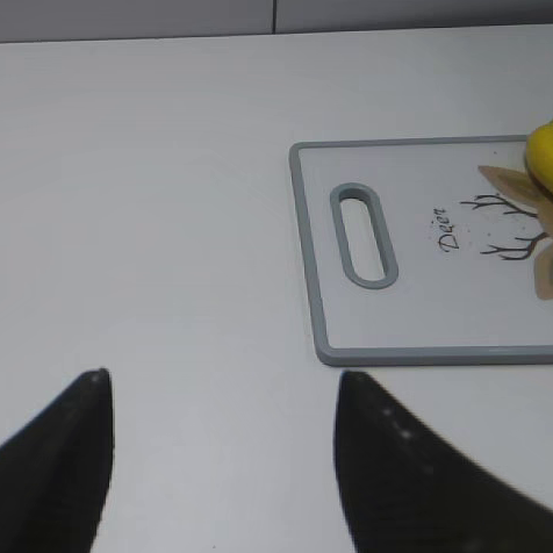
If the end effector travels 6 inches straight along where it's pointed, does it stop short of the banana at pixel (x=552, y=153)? yes
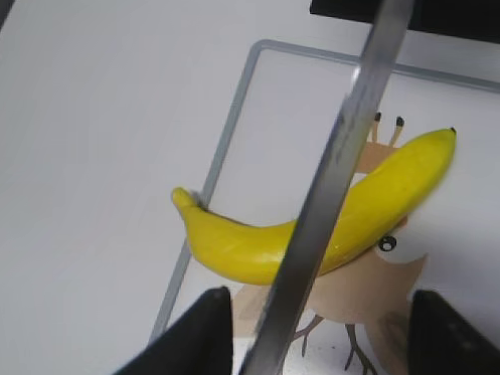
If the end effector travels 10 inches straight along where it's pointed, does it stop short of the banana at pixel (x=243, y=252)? no
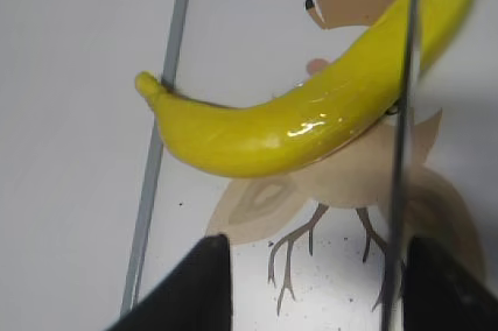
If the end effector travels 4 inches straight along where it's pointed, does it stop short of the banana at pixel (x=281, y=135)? yes
